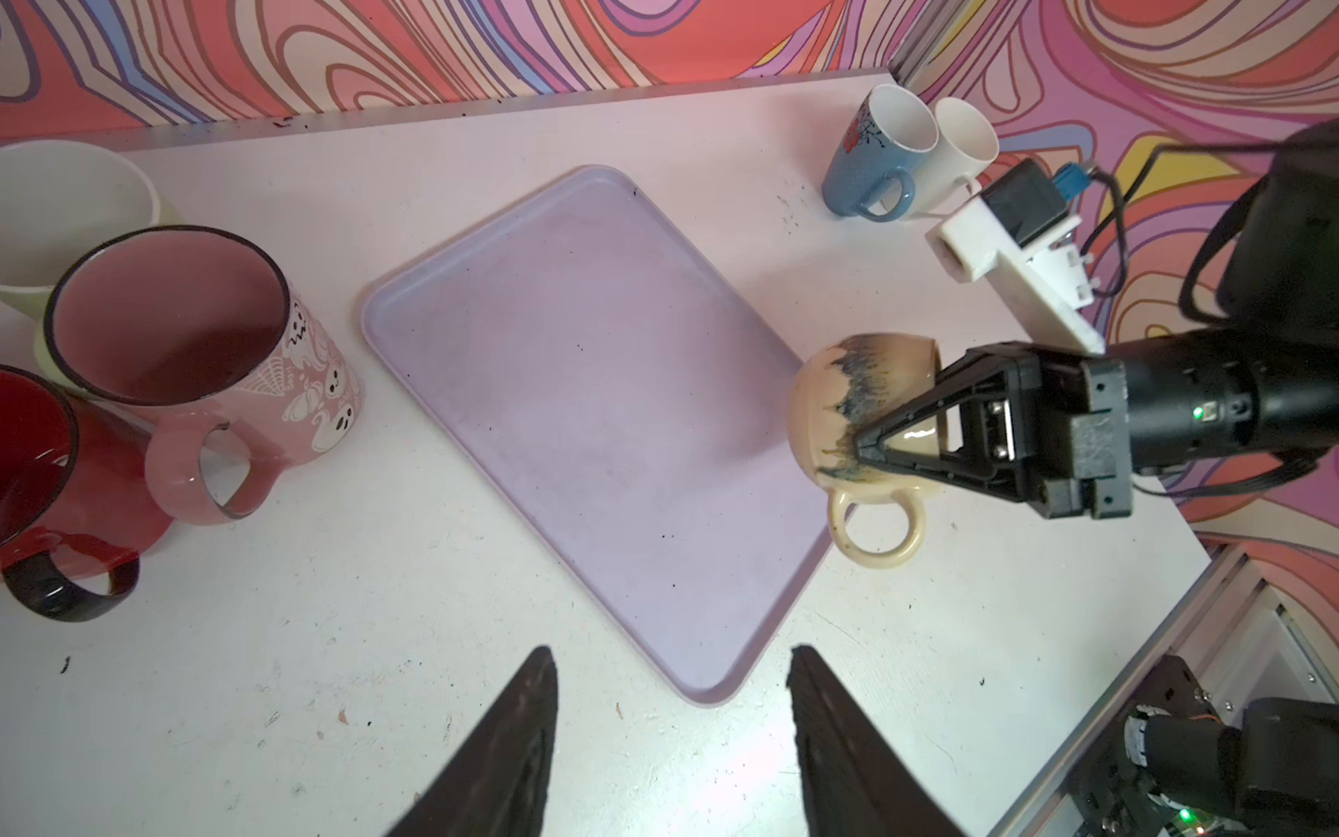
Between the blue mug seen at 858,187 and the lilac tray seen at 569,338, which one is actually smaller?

the blue mug

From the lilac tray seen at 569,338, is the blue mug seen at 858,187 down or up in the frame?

up

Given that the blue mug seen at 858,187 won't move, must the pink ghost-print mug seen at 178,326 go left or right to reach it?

right

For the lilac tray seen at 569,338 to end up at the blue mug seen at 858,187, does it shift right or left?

right

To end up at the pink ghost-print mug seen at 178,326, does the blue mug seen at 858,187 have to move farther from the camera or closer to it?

closer

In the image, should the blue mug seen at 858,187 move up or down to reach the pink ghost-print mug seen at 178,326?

down

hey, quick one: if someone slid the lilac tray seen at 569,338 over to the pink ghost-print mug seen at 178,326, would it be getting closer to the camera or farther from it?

closer

